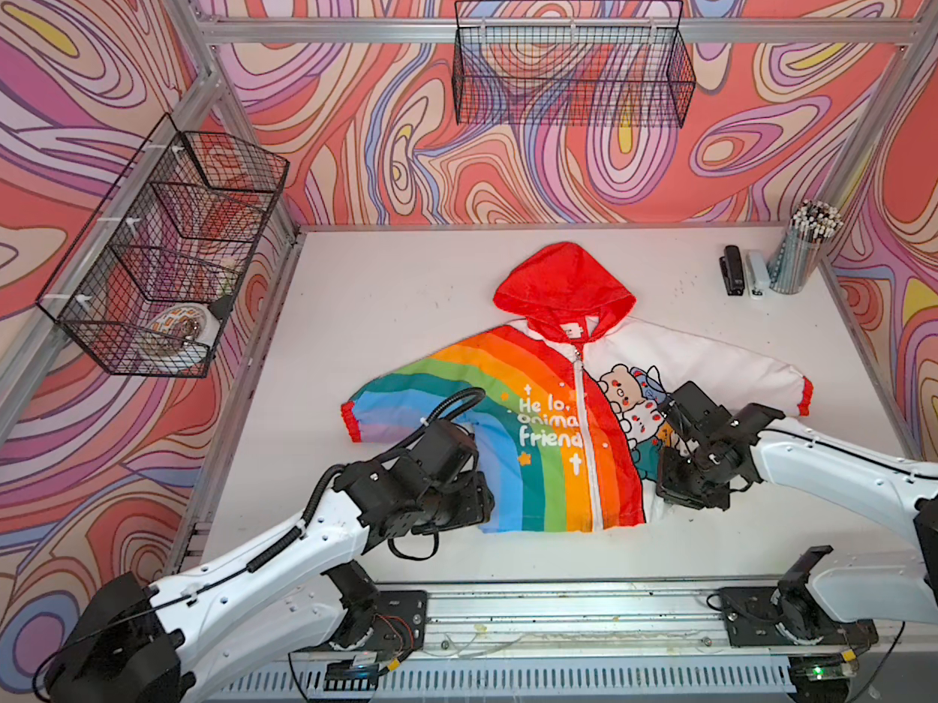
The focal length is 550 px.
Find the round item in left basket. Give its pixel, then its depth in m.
(184, 331), 0.720 m
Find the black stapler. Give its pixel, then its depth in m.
(731, 263), 1.114 m
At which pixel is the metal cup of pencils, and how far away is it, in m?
(792, 259), 1.047 m
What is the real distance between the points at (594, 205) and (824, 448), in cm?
77.2
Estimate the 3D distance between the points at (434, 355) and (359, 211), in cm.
42.2
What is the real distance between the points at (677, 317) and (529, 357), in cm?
31.2
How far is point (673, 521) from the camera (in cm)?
84.0
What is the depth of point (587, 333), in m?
1.042
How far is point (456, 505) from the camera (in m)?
0.717
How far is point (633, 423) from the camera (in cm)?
92.8
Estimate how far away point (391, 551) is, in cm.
64.3
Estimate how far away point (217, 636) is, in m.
0.446
